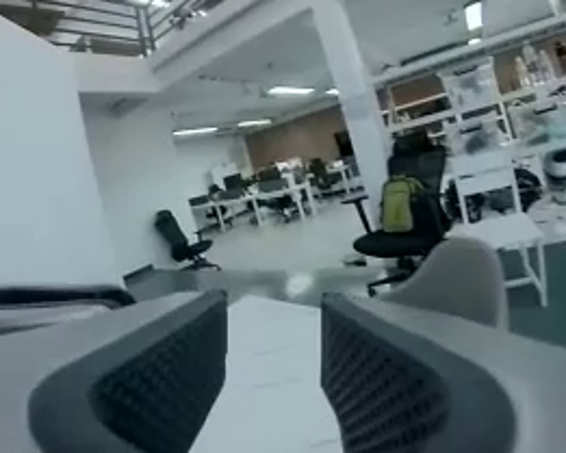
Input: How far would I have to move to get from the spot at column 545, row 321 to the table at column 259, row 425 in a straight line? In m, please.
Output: Approximately 1.666 m.
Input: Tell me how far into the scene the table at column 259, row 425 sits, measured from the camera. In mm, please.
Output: It's roughly 535 mm from the lens.
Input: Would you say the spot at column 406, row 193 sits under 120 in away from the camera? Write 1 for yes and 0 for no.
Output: 1
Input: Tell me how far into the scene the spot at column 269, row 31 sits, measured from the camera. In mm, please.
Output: It's 2769 mm away.
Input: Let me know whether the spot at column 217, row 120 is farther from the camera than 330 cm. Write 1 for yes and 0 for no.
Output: 1
